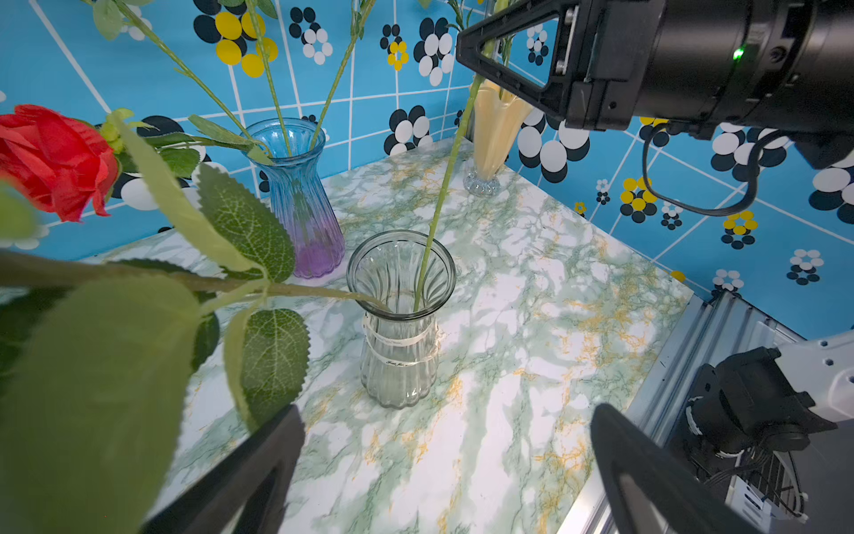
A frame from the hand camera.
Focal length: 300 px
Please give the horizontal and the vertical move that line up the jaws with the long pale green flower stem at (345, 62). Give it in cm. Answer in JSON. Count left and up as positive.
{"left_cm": 11.9, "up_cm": 11.7}
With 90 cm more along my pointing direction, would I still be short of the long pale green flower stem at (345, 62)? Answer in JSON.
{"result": false}
